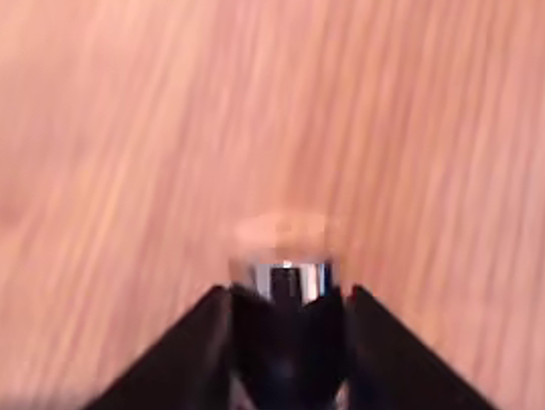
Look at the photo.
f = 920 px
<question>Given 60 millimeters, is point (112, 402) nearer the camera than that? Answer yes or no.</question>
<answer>no</answer>
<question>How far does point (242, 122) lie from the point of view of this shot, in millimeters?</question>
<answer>147 millimeters</answer>
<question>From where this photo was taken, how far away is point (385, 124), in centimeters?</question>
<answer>15.2 centimeters</answer>
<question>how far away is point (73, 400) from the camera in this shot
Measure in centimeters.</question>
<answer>14.5 centimeters</answer>
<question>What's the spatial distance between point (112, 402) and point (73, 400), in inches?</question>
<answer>1.9 inches</answer>
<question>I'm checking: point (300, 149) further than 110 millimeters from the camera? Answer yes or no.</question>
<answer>yes</answer>
